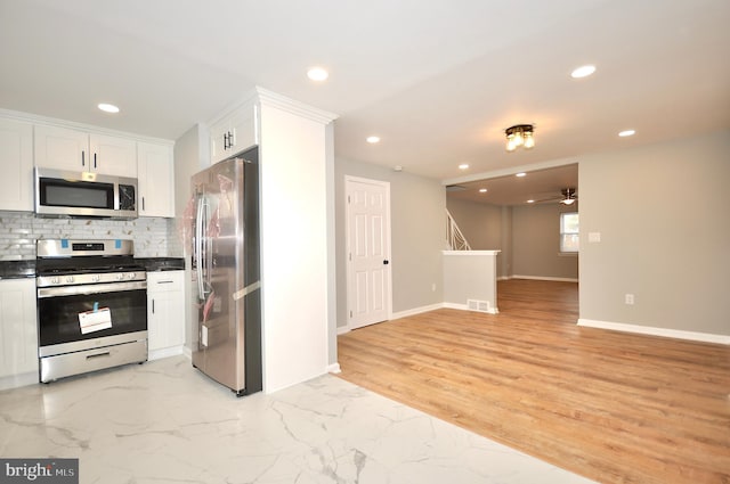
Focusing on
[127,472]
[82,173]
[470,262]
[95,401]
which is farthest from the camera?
[470,262]

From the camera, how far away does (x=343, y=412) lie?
7.49 ft

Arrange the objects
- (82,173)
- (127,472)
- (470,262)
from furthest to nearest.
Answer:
(470,262) > (82,173) > (127,472)

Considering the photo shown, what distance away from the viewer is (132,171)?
11.5ft

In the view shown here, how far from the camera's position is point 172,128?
10.9 feet

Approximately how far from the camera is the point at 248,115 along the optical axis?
268 centimetres

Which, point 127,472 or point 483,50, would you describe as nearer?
point 127,472

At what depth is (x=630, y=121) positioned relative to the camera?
11.0 ft

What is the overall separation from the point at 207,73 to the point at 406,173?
145 inches

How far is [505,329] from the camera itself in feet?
14.7

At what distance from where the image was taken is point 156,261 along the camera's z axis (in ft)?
11.6

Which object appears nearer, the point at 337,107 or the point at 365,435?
the point at 365,435

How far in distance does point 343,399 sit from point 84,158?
3299 mm

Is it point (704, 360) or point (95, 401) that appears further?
point (704, 360)

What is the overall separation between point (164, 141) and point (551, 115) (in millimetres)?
4014

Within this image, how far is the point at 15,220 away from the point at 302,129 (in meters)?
2.83

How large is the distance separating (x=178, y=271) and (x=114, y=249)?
73 cm

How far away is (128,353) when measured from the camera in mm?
3154

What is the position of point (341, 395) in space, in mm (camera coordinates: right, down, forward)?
(-178, 1171, 2545)

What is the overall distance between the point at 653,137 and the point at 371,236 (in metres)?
3.59

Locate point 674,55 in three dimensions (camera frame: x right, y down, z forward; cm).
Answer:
(200, -121, 216)

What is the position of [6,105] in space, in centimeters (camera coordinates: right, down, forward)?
(-293, -112, 274)

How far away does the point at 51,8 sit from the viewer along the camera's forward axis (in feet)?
5.42
